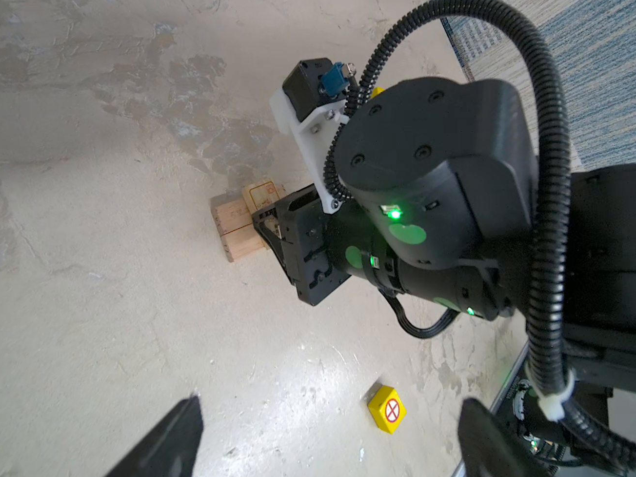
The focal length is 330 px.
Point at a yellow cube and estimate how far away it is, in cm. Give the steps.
Pixel: (386, 407)
Endpoints: (372, 397), (402, 420)
Span in the image = √((402 − 372)² + (420 − 397)²) = 38 px
Actual span ≈ 3.8 cm
Depth = focal length × actual span ÷ span in the image = 330 × 3.8 ÷ 38 = 33.0 cm
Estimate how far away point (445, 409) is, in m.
0.412
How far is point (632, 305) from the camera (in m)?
0.106
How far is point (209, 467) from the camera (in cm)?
26.3
